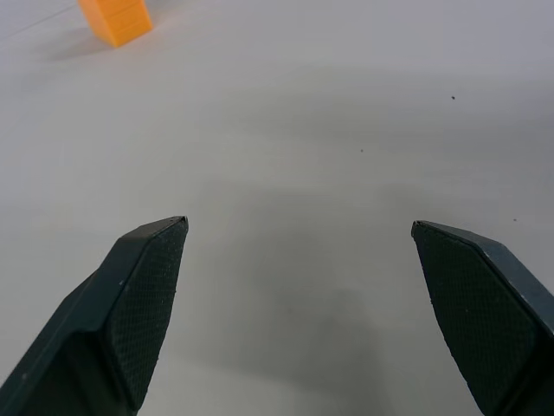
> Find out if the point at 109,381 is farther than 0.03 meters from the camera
yes
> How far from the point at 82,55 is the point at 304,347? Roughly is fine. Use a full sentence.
As the crow flies, the point at 304,347 to the point at 82,55 is 27 centimeters.
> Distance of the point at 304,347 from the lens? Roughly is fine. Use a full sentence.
From the viewpoint of this photo, the point at 304,347 is 10 centimeters away.
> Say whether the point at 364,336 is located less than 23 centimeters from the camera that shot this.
yes
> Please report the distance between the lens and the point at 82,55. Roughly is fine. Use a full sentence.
In camera coordinates, the point at 82,55 has a depth of 25 centimeters.
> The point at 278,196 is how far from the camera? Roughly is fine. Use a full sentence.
Seen from the camera, the point at 278,196 lies at a depth of 14 centimeters.
